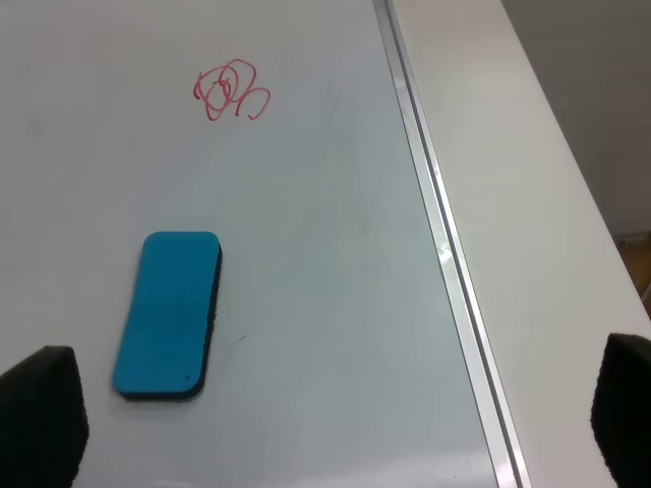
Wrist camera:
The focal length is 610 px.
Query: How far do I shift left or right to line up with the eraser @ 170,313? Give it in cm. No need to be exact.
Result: My estimate is 11 cm left.
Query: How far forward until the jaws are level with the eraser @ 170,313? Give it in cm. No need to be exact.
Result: 26 cm along the approach axis.
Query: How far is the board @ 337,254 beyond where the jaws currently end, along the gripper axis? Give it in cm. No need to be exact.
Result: The board @ 337,254 is 32 cm ahead.
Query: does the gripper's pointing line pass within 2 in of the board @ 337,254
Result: Nope
